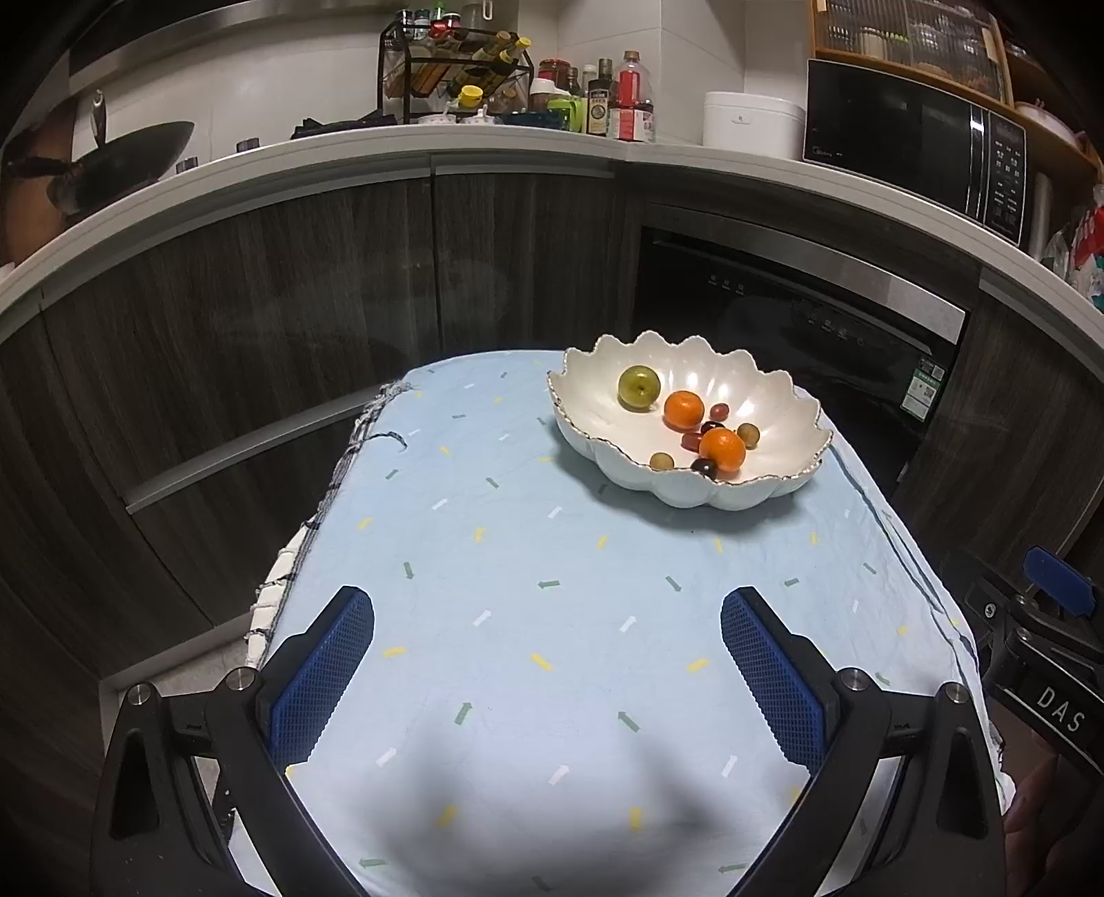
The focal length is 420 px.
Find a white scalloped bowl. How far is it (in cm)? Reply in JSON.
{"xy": [795, 434], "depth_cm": 39.2}
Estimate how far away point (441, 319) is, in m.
0.624
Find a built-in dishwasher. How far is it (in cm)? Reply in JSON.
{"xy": [864, 337], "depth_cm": 45.9}
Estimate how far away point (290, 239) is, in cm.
41.1
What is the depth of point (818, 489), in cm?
37.3
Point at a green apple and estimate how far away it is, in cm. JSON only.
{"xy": [638, 387], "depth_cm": 45.2}
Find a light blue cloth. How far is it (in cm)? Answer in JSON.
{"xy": [546, 717], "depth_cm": 21.5}
